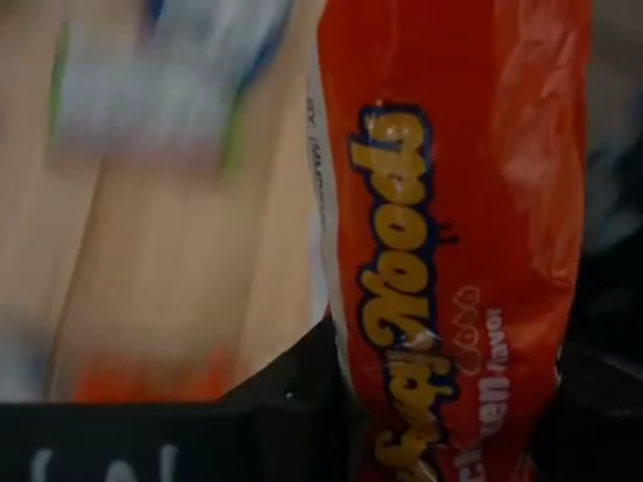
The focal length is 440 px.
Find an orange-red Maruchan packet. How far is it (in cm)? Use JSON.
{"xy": [446, 79], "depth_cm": 5.4}
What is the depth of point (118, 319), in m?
0.35
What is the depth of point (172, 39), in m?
0.39
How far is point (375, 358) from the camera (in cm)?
6.6
